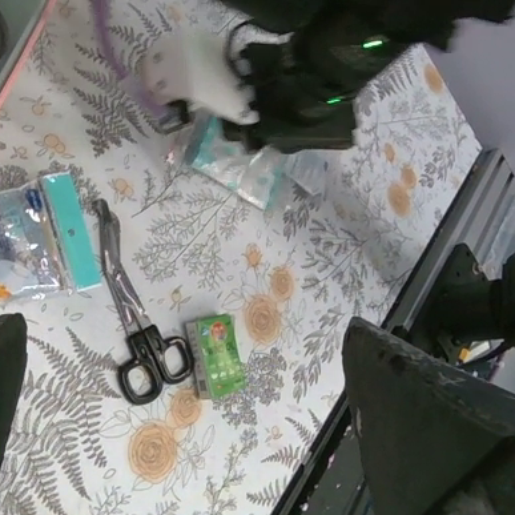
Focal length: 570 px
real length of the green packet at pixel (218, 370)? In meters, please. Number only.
0.059
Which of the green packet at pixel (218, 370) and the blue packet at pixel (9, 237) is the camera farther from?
green packet
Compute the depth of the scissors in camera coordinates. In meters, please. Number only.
0.410
